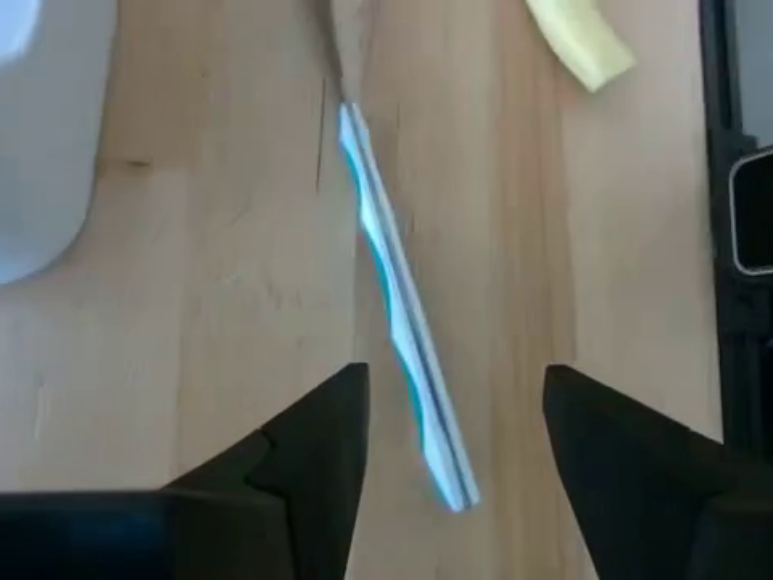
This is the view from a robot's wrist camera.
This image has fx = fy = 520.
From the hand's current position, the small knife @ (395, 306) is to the left.
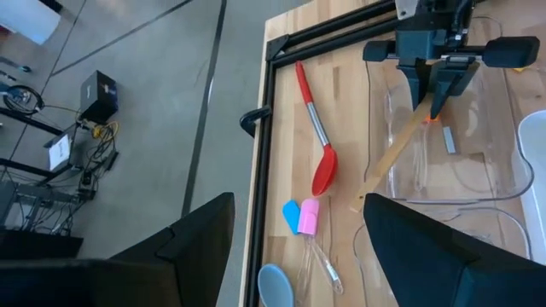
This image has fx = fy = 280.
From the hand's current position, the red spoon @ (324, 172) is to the right.
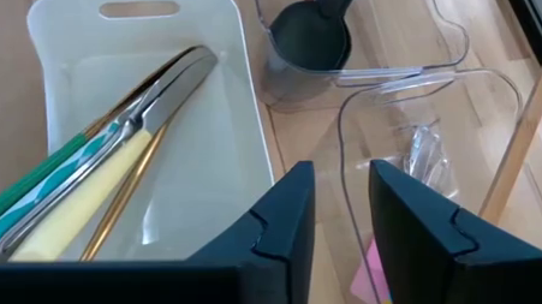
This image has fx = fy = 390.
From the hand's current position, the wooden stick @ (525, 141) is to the right.
